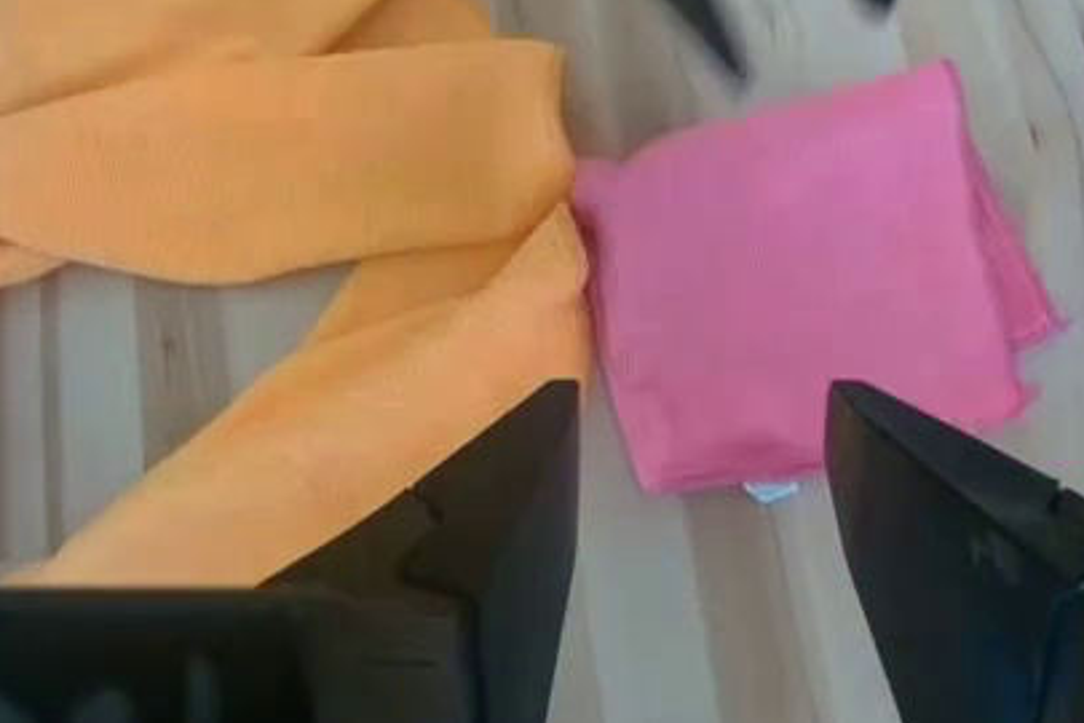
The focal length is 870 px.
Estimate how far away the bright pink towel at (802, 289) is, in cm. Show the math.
Physical size: about 17.8 cm
Endpoints: (600, 343), (1014, 233)
Size in pixels = sqrt((1014 - 600)^2 + (343 - 233)^2) = 428 px
Depth = focal length * physical size / size in pixels = 870 * 17.8 / 428 = 36.2 cm
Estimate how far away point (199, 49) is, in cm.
38.9
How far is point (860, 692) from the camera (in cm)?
33.4
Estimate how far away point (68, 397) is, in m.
0.373
